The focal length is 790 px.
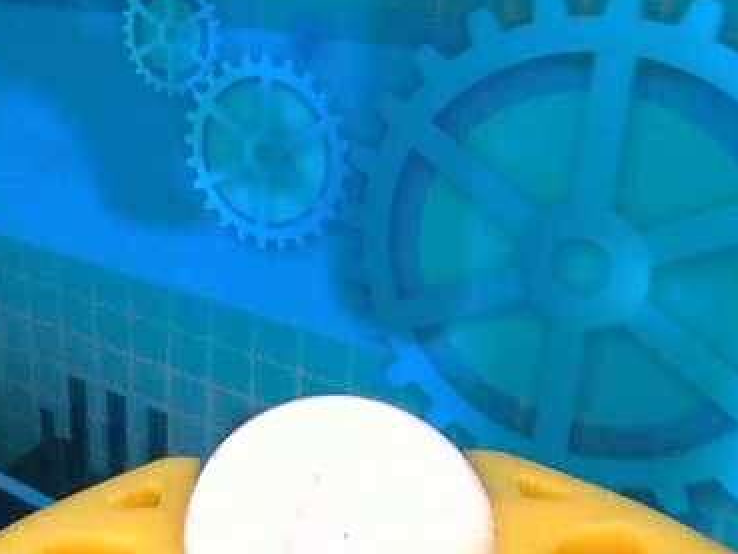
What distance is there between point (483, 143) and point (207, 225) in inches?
8.11

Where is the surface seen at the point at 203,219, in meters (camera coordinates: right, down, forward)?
(-0.114, -0.040, 0.532)

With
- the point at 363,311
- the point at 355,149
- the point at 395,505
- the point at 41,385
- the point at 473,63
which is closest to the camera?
the point at 395,505

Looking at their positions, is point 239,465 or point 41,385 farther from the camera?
point 41,385

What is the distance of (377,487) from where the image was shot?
75mm

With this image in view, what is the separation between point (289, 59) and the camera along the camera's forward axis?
46.3 centimetres

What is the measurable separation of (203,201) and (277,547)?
0.475 meters

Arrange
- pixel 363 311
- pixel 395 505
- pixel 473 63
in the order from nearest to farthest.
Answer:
1. pixel 395 505
2. pixel 473 63
3. pixel 363 311

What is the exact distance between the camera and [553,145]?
0.410 m

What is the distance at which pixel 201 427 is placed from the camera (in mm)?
594

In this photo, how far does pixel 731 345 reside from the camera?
0.402m

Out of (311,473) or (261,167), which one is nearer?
(311,473)

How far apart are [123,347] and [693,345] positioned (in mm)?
407

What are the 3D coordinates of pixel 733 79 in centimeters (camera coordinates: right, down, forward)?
(16.8, -9.2, 36.2)

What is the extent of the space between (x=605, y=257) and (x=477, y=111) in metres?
0.102

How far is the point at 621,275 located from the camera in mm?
416

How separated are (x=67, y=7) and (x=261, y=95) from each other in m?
0.171

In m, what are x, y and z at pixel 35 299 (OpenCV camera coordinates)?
(-0.276, 0.018, 0.637)

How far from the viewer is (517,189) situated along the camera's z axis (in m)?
0.426

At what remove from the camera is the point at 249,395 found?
1.842 ft

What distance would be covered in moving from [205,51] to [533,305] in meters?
0.257

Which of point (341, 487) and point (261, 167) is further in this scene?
point (261, 167)

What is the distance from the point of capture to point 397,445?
79 millimetres
